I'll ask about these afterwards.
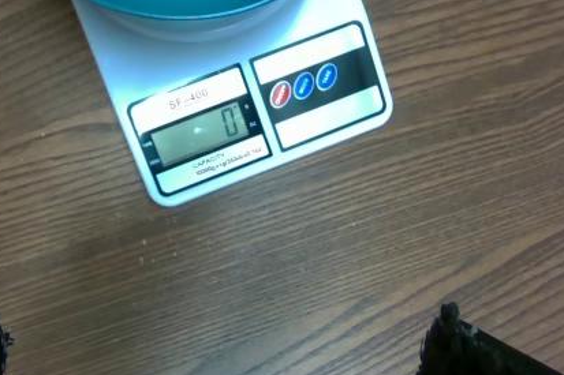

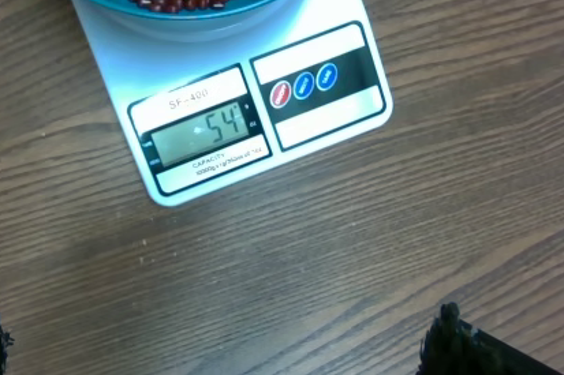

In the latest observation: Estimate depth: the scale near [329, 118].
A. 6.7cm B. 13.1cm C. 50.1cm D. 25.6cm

D

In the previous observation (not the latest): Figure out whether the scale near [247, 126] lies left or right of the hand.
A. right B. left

A

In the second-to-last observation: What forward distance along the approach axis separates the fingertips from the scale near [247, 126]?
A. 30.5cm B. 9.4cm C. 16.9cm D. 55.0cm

C

